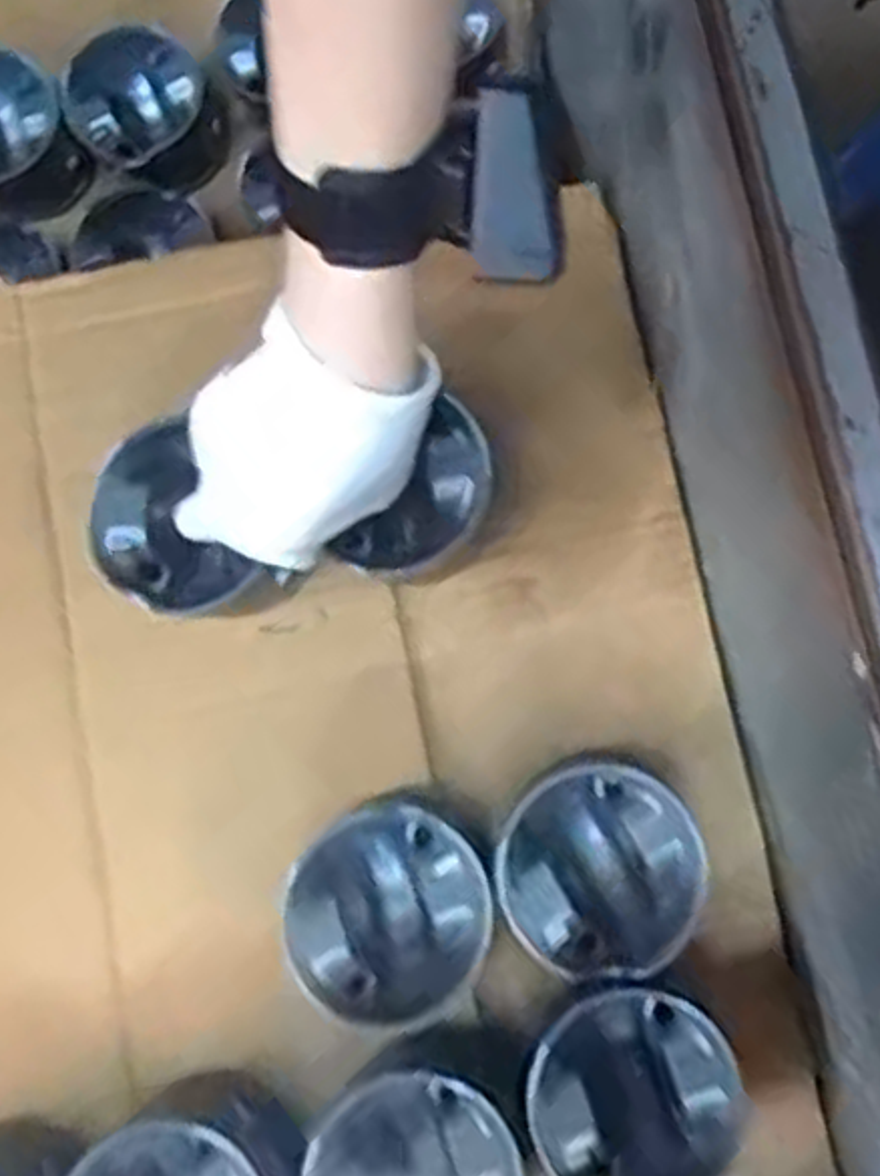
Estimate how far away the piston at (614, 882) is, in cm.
56.8
